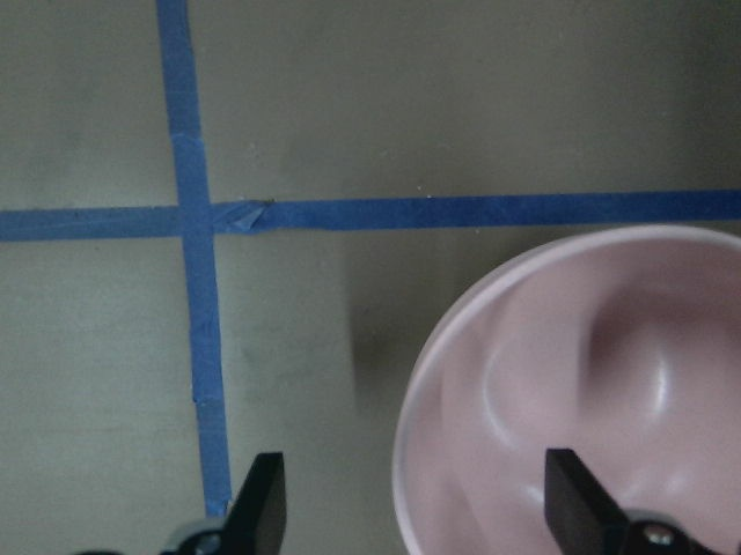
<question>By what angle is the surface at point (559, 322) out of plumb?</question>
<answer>85°</answer>
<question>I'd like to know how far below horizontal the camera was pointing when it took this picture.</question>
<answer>79°</answer>
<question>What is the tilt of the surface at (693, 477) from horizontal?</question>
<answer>46°</answer>
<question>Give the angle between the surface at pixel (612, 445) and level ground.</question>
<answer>18°</answer>
